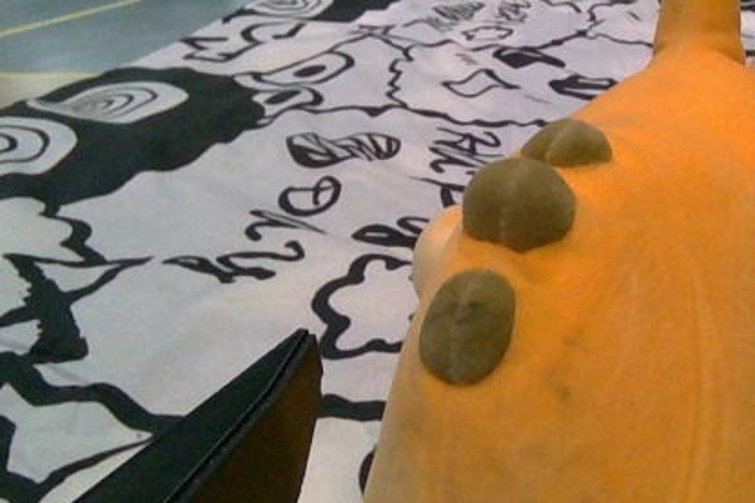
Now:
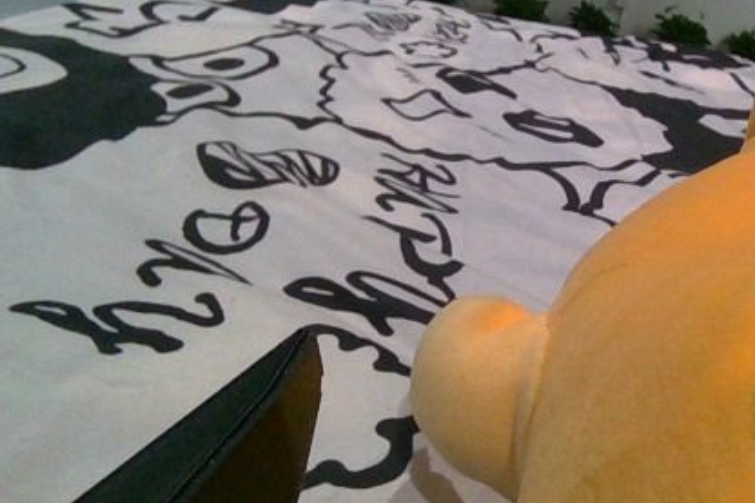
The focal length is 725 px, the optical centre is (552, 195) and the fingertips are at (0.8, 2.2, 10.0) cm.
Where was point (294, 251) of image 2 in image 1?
[360, 208]
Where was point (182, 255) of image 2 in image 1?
[276, 218]
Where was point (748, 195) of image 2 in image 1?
[607, 102]
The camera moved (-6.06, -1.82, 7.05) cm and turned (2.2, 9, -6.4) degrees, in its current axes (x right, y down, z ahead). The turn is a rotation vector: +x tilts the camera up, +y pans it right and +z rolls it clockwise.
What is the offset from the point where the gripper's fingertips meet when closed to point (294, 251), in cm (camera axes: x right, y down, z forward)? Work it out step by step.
Same point in image 1: (360, 208)
Lens distortion: small
With the camera's turn undone = (360, 208) rotated by (-2.2, -9, 6.4) degrees = (230, 208)
Shift in x = 230 - 294 = -64 px
Pixels from centre = 230 - 552 = -322 px
Depth = (focal length * move right - pixels from centre * move ahead) / shift = (725 * (-6.06) - (-322) * 7.05) / (-64) = (-4393.5 - (-2270.1)) / (-64) = -2123.4 / (-64) = 33.2 cm
Right of the camera = (x - centre x) * depth / focal length = (294 - 552) * 33.2 / 725 = -11.8 cm
Down from the camera = (y - centre y) * depth / focal length = (251 - 195) * 33.2 / 725 = 2.6 cm
From the fingertips = (right, down, depth) - fingertips = (-11.8, 2.6, 33.2) - (0.8, 2.2, 10.0) = (-12.6, 0.4, 23.2) cm
Would the fingertips close on that exact spot? no
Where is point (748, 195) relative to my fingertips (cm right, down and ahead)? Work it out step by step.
Same point in image 1: (607, 102)
Lens distortion: small
With the camera's turn undone = (607, 102) rotated by (-2.2, -9, 6.4) degrees = (502, 131)
Shift in x = 502 - 748 = -246 px
Pixels from centre = 502 - 552 = -50 px
Depth = (focal length * move right - pixels from centre * move ahead) / shift = (725 * (-6.06) - (-50) * 7.05) / (-246) = (-4393.5 - (-352.5)) / (-246) = -4041 / (-246) = 16.4 cm
Right of the camera = (x - centre x) * depth / focal length = (748 - 552) * 16.4 / 725 = 4.4 cm
Down from the camera = (y - centre y) * depth / focal length = (195 - 195) * 16.4 / 725 = 0.0 cm
From the fingertips = (right, down, depth) - fingertips = (4.4, 0.0, 16.4) - (0.8, 2.2, 10.0) = (3.6, -2.2, 6.4) cm
Would the fingertips close on that exact spot? no
